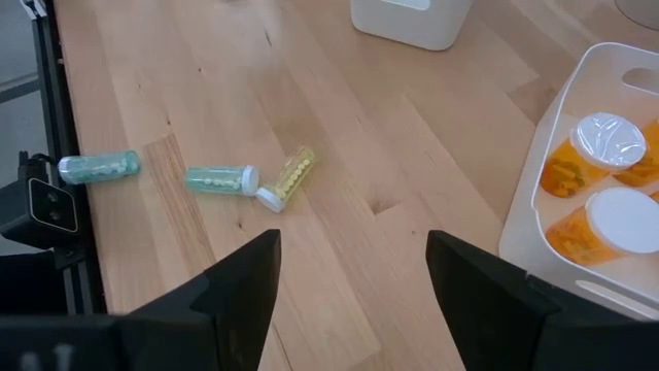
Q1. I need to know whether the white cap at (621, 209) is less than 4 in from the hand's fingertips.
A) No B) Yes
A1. A)

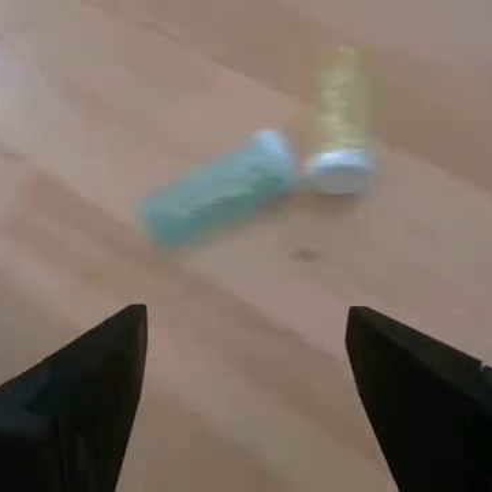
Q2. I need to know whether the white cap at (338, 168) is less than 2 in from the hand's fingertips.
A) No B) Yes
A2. A)

